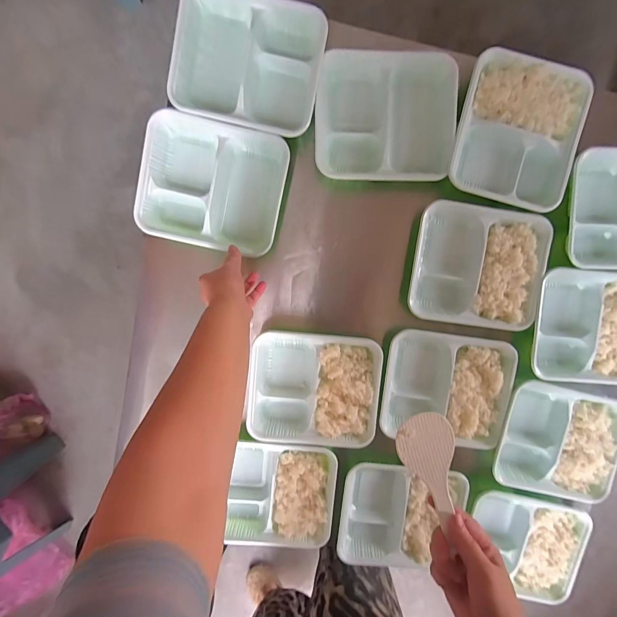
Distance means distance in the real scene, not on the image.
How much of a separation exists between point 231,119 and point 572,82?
0.53 meters

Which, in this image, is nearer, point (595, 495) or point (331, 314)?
point (595, 495)

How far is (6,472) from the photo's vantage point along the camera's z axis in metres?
0.97

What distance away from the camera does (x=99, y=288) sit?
1154 millimetres

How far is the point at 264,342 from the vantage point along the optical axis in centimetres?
58.0

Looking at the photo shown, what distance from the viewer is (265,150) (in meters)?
0.57

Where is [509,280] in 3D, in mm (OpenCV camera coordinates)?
(334, -45, 534)

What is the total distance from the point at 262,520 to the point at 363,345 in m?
0.38

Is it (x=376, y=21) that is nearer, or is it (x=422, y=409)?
(x=422, y=409)

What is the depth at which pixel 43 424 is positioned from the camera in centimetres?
116.6

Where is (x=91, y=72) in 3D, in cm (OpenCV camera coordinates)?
(-64.4, -70.7, 114.1)

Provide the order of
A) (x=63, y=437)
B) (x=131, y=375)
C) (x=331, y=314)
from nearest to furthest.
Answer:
(x=131, y=375)
(x=331, y=314)
(x=63, y=437)

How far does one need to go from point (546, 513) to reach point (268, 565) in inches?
37.66

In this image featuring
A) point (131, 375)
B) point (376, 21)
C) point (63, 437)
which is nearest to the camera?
point (131, 375)

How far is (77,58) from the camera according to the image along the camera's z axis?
1.14 meters

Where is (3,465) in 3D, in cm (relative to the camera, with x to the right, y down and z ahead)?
(-80.7, 42.5, 97.2)

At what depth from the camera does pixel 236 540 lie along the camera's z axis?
0.59 m

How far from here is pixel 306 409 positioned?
0.59 metres

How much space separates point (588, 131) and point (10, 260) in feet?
6.04

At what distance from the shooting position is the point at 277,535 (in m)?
0.59

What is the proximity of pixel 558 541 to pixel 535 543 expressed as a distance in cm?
4.2

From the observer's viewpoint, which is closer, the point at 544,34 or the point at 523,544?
the point at 523,544

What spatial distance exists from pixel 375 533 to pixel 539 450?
13.32 inches
